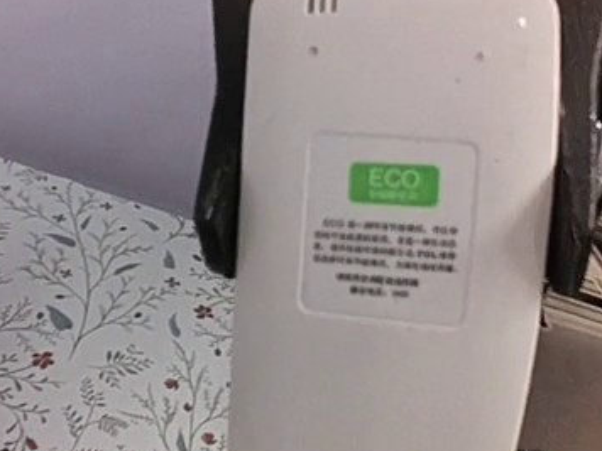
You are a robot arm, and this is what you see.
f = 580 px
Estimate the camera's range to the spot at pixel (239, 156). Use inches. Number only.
4.0
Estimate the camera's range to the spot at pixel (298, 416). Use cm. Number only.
9.9
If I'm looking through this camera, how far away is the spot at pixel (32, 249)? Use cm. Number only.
50.7
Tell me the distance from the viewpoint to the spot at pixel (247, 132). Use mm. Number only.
98
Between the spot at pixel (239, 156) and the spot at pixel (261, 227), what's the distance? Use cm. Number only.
1.4
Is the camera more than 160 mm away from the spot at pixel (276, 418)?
no
